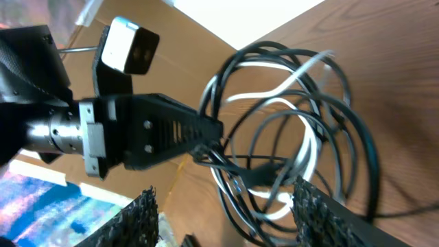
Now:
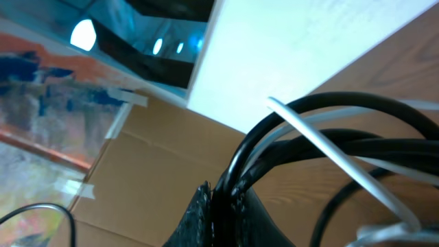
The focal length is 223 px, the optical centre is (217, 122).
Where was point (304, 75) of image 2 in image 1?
out of view
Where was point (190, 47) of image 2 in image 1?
out of view
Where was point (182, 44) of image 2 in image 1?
out of view
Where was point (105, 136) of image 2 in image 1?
[76, 22]
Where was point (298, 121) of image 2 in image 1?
moved
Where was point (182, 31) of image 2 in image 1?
out of view
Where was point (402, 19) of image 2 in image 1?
out of view
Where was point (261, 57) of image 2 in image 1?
out of view
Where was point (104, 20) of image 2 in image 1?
out of view
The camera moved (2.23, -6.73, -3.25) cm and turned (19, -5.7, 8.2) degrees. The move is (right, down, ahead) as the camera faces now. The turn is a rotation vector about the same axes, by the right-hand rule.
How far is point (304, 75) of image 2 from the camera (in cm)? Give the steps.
In image 1: out of view, so can't triangulate
Estimated depth ≈ 64.2 cm
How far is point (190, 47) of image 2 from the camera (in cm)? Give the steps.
In image 1: out of view, so can't triangulate
Estimated depth ≈ 78.2 cm
